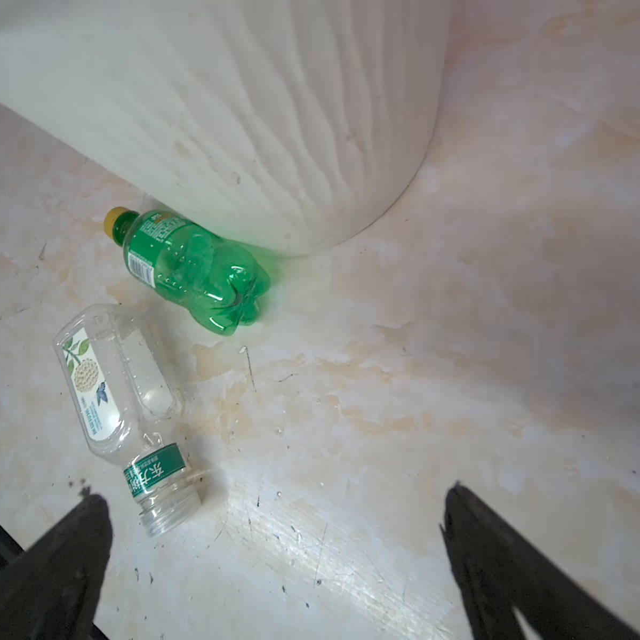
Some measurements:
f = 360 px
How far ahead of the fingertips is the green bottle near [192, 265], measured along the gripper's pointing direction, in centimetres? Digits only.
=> 17.8
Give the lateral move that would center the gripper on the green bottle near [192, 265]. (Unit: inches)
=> left: 2.2
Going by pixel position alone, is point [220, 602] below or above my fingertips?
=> below
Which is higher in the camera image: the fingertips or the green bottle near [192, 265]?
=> the green bottle near [192, 265]
